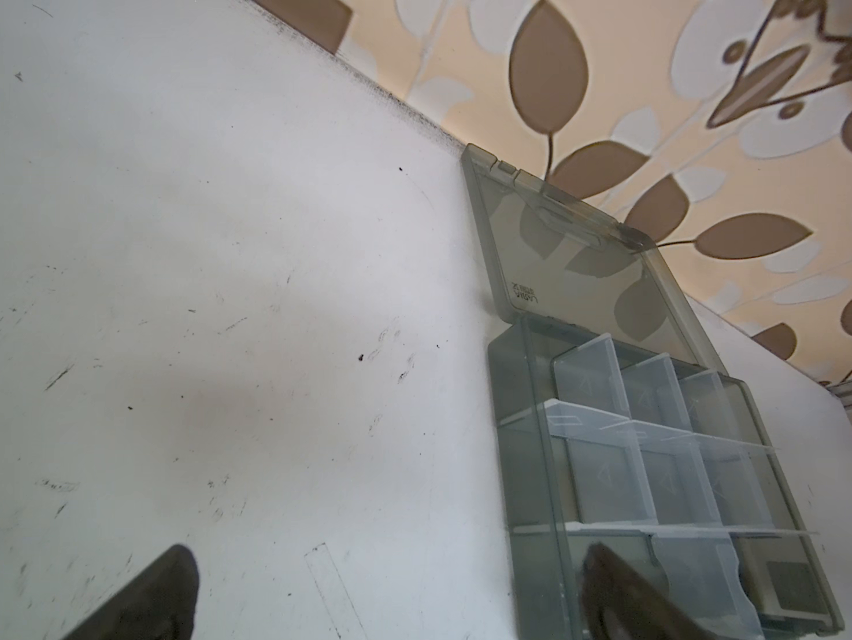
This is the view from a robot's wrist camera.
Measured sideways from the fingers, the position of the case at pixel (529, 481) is 3.4 in to the right.
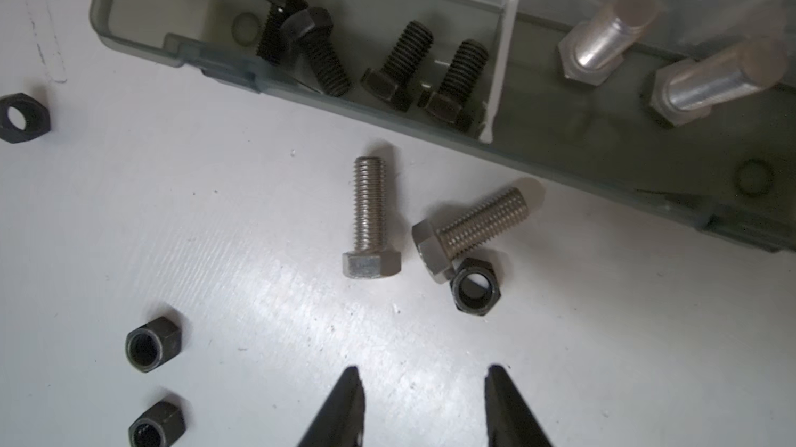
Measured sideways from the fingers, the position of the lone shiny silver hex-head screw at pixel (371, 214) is 0.8 in to the left.
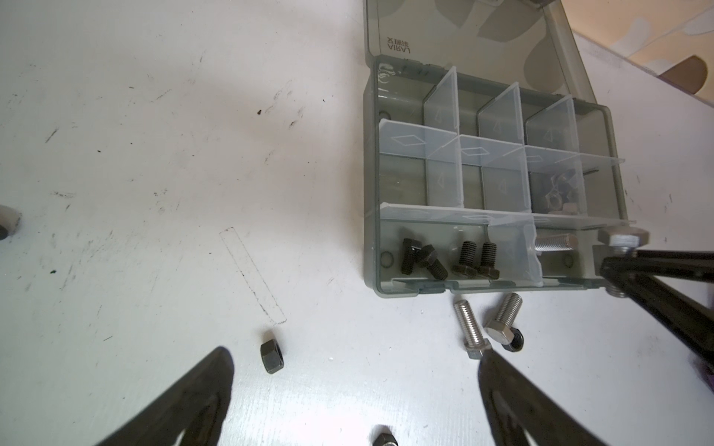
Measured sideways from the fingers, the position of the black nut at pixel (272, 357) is 2.6 in to the left.
